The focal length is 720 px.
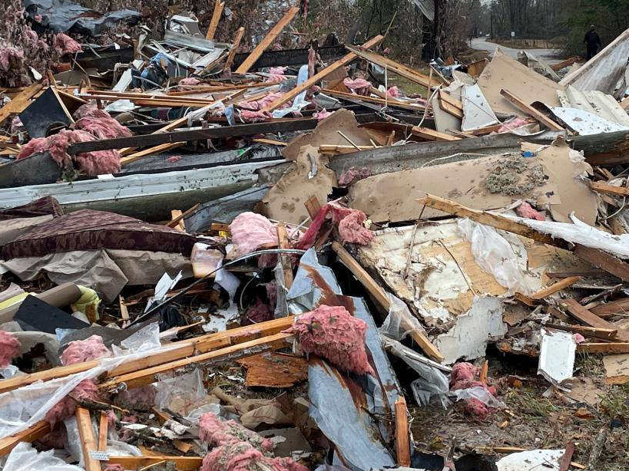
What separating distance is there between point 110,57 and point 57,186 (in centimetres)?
566

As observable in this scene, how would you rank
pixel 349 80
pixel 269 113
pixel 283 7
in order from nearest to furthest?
pixel 269 113 → pixel 349 80 → pixel 283 7

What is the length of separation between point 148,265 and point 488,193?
97.2 inches

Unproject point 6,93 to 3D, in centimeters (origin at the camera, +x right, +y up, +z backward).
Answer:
(-376, 174, -896)

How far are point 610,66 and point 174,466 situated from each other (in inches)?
310

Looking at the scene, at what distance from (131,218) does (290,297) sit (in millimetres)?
1938

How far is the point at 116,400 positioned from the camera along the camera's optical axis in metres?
3.38

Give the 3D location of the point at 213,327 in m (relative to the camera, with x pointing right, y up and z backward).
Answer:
(-0.61, -0.55, -4.45)

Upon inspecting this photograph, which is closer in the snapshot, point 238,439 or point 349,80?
point 238,439

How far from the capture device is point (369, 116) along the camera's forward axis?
763 centimetres

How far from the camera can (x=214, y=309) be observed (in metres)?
4.71

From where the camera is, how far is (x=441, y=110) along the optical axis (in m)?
7.13

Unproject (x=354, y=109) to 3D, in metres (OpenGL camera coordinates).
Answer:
(0.48, 1.52, -8.52)

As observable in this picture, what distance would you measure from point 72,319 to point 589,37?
69.6ft

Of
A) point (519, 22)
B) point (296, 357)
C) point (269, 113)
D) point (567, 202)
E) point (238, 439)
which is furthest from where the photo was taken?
point (519, 22)

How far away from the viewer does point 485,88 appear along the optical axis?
729 cm

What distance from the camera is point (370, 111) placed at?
27.3ft

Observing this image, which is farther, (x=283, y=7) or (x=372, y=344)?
(x=283, y=7)

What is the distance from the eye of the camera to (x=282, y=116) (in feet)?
25.5

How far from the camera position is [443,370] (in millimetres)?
3837

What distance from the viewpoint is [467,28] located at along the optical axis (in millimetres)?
27184

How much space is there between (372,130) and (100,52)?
20.3ft

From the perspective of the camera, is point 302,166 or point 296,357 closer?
point 296,357
